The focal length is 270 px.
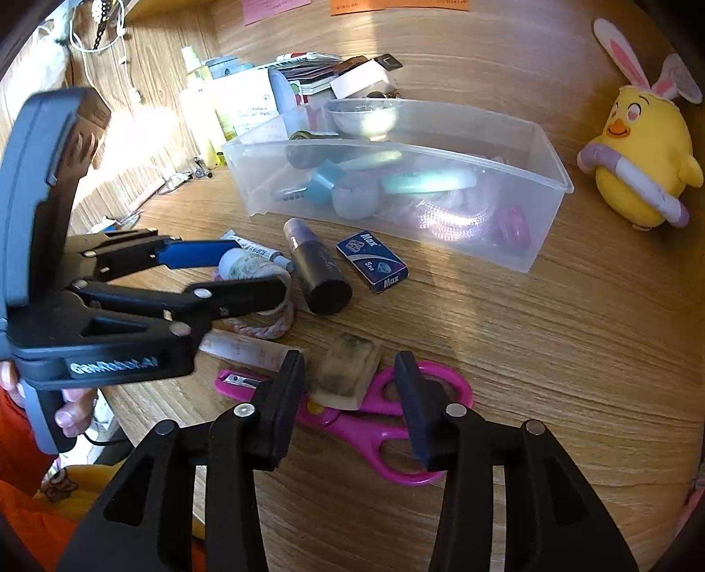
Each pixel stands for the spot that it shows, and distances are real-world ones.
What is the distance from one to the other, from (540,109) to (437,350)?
1.236ft

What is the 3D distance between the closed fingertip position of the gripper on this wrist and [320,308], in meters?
0.04

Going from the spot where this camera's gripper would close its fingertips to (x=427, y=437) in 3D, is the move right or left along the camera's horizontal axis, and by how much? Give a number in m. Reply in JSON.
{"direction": "right", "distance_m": 0.022}

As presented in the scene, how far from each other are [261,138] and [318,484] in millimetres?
273

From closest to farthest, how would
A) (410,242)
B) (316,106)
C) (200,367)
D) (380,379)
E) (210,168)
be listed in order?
(380,379) < (200,367) < (410,242) < (316,106) < (210,168)

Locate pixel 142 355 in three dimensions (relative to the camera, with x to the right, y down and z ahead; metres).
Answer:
(-0.067, 0.021, 0.070)

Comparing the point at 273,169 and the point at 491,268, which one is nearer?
the point at 491,268

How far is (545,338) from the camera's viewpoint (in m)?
0.13

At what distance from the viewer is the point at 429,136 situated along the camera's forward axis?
25.5 cm

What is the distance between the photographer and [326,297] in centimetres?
14.6

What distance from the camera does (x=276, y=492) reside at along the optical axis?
0.10 metres

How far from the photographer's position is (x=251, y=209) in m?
0.25

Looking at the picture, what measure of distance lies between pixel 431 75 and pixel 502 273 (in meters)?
0.33

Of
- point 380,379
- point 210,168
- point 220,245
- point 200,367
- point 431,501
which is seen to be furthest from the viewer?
point 210,168

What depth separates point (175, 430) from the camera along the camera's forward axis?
60 millimetres

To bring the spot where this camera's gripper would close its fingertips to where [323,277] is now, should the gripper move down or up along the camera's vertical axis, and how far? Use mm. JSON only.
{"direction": "up", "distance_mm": 44}

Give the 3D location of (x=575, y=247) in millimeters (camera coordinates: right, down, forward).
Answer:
(196, -39, 170)

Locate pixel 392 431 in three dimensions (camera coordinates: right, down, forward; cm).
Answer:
(2.0, 6.0, 10.6)

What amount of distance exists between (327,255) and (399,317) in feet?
0.18

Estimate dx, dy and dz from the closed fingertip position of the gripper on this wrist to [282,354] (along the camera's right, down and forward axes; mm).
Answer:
(-34, -5, 3)

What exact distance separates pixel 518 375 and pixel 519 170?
0.356 feet

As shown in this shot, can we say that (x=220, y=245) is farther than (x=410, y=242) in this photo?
No

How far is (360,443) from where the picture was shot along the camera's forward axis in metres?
0.10

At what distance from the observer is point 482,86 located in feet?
0.86

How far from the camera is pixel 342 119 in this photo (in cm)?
29.4

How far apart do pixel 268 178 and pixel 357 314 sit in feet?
0.45

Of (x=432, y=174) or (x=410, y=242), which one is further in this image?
(x=410, y=242)
